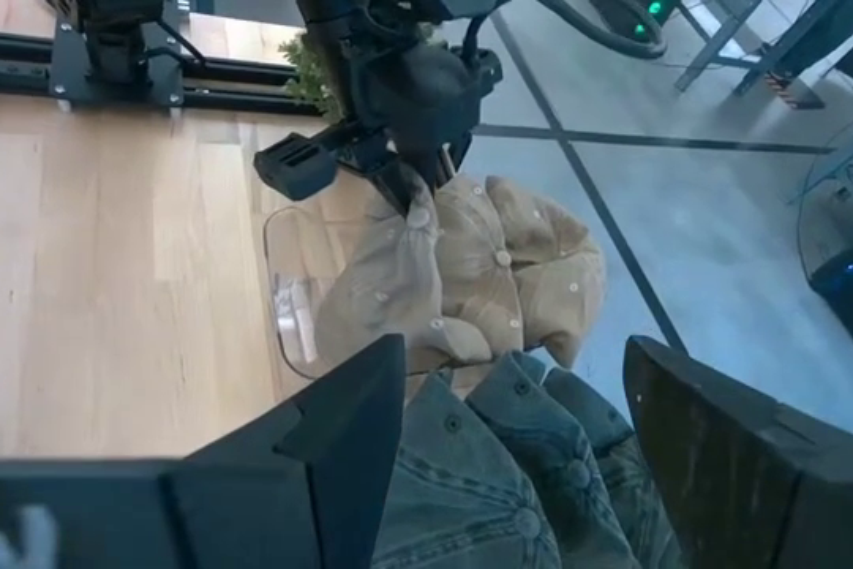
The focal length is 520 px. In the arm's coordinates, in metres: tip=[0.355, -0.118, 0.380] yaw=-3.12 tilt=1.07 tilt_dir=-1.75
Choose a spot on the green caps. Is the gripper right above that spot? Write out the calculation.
Green caps: pixel (493, 473)
Where the gripper would land: below the picture
Error right in the picture ≈ 0.082 m
Error up in the picture ≈ 0.049 m
Picture right, in the arm's axes = (cos(yaw), sin(yaw)) = (cos(-3.12), sin(-3.12)) = (-1.000, -0.022)
Picture up, in the arm's axes = (-sin(yaw), cos(yaw)) = (0.022, -1.000)
Move = error right * picture right + error up * picture up = 0.082 * (-1.000, -0.022) + 0.049 * (0.022, -1.000) = (-0.081, -0.051) m
Target = tip + move = (0.355, -0.118) + (-0.081, -0.051) = (0.274, -0.169) m
Length of the move = sqrt((-0.081)^2 + (-0.051)^2) = 0.096 m
Lined up (within 0.02 m)? 0.096 >= 0.02, so no
